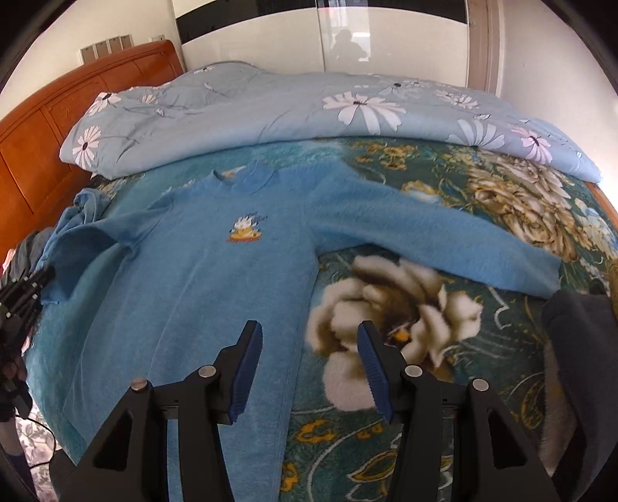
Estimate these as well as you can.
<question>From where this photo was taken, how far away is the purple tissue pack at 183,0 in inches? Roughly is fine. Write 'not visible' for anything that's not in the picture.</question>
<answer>not visible</answer>
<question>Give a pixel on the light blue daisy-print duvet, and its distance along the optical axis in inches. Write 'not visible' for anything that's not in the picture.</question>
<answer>290,112, 18 in</answer>
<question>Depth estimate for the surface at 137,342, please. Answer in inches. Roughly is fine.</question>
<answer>8 in</answer>
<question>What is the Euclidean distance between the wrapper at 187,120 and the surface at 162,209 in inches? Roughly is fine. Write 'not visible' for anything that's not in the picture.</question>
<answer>not visible</answer>
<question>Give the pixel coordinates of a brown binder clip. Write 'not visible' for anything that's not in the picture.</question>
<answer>not visible</answer>
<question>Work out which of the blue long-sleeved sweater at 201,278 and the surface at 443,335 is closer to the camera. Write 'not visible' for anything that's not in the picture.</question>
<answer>the surface at 443,335</answer>
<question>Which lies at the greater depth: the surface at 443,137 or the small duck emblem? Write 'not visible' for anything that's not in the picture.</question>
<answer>the surface at 443,137</answer>
